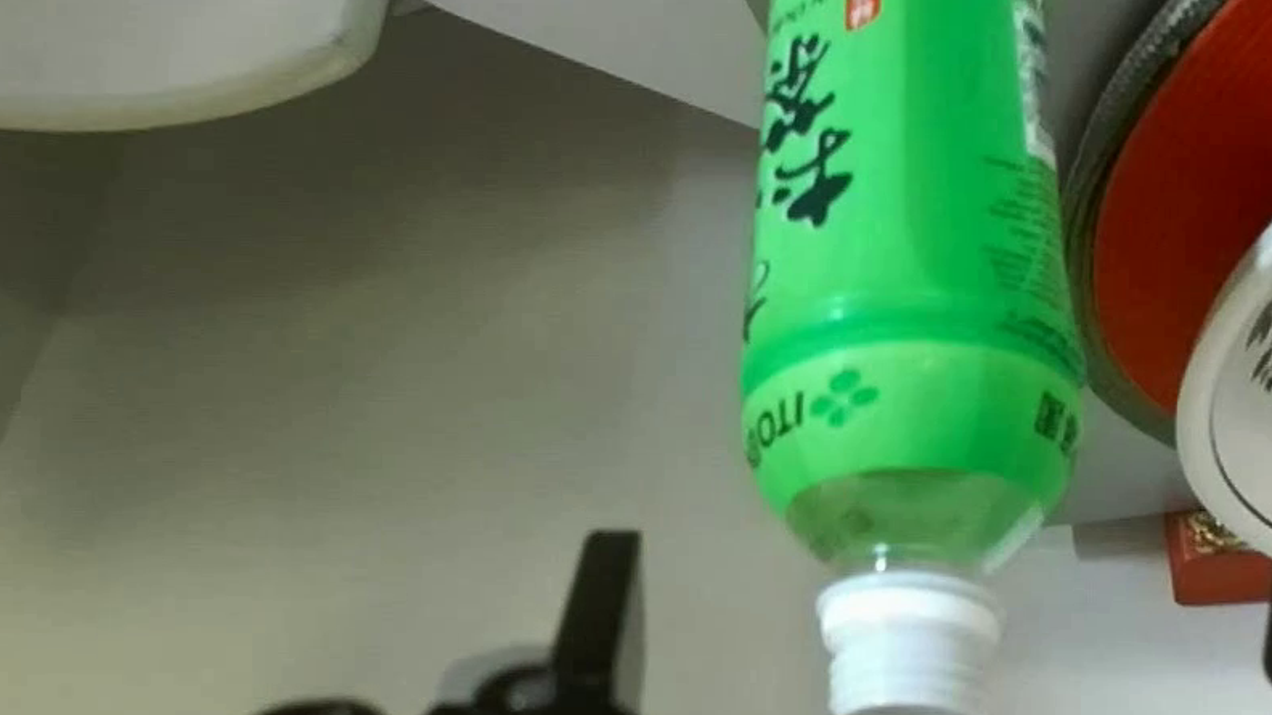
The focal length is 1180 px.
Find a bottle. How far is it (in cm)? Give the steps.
Position in the image: (908, 182)
Endpoints: (747, 302), (1072, 302)
Size in the image = 1072 - 747 = 325 px
Actual size ≈ 6.1 cm
Distance = focal length × actual size / size in the image = 1180 × 6.1 / 325 = 22.1 cm
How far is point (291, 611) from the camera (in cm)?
83.8
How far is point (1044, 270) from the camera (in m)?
0.215
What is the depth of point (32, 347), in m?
1.041
